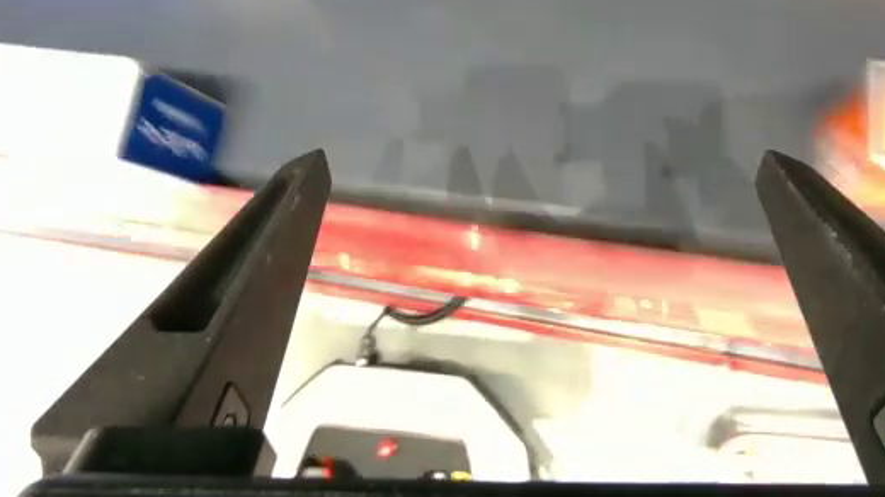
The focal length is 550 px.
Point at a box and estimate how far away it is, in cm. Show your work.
Position in the image: (68, 106)
Edge pixels: (79, 160), (93, 54)
Span in the image = sqrt((93 - 79)^2 + (160 - 54)^2) = 107 px
Real span: about 4.1 cm
Distance = focal length * real span / span in the image = 550 * 4.1 / 107 = 21.1 cm
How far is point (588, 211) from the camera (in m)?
0.234
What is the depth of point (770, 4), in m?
0.249
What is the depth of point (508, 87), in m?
0.253
